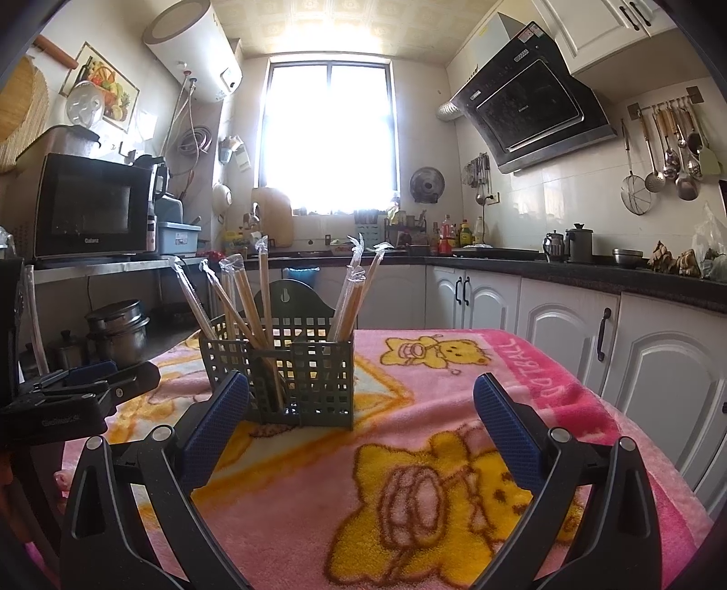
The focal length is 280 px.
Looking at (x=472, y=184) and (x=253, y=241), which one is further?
(x=472, y=184)

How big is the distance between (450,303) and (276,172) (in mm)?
1672

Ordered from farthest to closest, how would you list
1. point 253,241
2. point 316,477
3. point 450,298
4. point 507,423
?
point 253,241
point 450,298
point 316,477
point 507,423

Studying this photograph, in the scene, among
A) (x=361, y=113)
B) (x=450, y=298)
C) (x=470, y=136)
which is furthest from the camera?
(x=361, y=113)

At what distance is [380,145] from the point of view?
2.09m

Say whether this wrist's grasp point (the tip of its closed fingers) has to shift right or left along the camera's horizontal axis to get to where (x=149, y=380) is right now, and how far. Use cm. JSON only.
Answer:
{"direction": "left", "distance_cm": 13.8}

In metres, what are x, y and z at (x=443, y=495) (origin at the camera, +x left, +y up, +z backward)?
(-0.069, -0.163, -0.182)

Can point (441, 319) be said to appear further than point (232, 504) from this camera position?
Yes

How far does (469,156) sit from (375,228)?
99.4 cm

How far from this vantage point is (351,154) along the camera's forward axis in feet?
6.80

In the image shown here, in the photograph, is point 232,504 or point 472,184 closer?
point 232,504

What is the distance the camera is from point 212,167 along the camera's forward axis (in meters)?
1.56

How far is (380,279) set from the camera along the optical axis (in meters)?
1.57

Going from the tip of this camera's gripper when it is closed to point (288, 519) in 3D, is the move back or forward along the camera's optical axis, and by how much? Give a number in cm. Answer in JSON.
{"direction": "forward", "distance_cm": 2.9}

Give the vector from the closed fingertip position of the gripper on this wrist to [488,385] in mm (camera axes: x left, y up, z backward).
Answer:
(-48, 3, 33)

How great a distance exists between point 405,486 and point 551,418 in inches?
7.24

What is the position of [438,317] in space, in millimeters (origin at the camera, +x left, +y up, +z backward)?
(-419, -105, -1468)

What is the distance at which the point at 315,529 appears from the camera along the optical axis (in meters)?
0.15

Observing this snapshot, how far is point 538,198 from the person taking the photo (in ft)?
4.16

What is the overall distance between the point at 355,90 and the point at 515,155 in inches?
63.37

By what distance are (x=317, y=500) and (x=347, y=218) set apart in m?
2.02

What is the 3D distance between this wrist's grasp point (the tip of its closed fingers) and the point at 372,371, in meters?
0.33

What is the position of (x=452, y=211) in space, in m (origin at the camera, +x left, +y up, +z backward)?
(-0.742, 0.706, -2.099)

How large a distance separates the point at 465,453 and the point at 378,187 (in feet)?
7.08

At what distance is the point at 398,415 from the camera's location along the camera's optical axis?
0.30 meters

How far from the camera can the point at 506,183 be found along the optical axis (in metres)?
1.54

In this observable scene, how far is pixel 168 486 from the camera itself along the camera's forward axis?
1.68 inches
